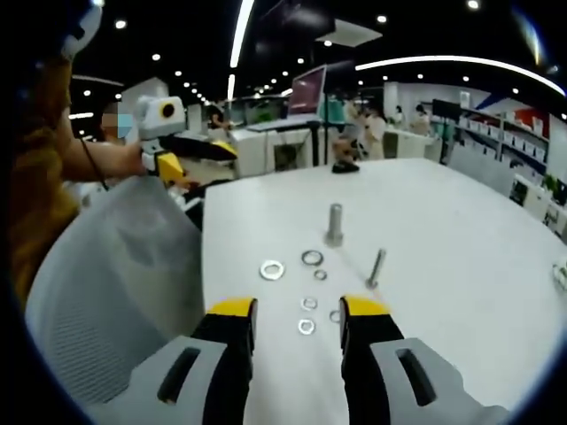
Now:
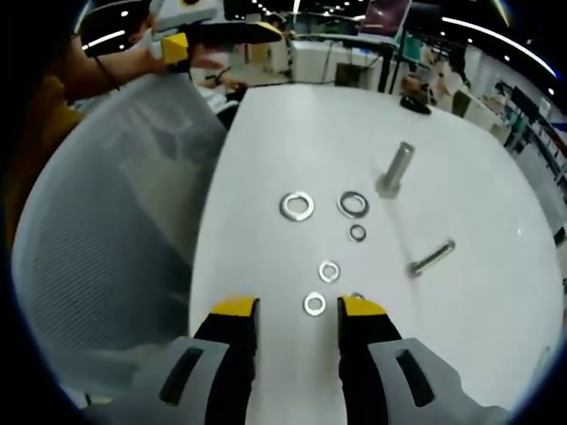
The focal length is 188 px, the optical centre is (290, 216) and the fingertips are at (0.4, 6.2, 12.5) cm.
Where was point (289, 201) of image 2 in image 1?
[265, 269]
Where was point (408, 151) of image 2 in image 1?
[339, 208]
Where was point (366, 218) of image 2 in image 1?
[323, 264]
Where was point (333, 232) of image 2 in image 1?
[302, 279]
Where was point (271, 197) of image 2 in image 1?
[251, 269]
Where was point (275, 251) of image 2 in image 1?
[266, 301]
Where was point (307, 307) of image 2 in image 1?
[301, 329]
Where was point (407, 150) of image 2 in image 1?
[337, 207]
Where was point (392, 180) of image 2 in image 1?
[334, 232]
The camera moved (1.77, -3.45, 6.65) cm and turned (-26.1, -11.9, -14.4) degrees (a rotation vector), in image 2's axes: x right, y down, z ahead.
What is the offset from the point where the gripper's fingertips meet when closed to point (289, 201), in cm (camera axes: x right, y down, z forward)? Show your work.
In image 1: (265, 269)
Lens distortion: too large to triangulate
Depth ≈ 19.6 cm
Right of the camera = (x - centre x) * depth / focal length = (289 - 290) * 19.6 / 188 = -0.1 cm
Down from the camera = (y - centre y) * depth / focal length = (201 - 216) * 19.6 / 188 = -1.6 cm
Offset = (right, down, depth) - fingertips = (-0.1, -1.6, 19.6) - (0.4, 6.2, 12.5) = (-0.5, -7.8, 7.1) cm
Is that point where the fingertips would close? no
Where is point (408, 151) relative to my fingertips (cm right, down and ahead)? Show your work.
In image 1: (339, 208)
Lens distortion: too large to triangulate
Depth ≈ 14.9 cm
Right of the camera ≈ 11.5 cm
Down from the camera ≈ -6.3 cm
Offset = (right, down, depth) - fingertips = (11.5, -6.3, 14.9) - (0.4, 6.2, 12.5) = (11.1, -12.5, 2.4) cm
Is that point where the fingertips would close? no
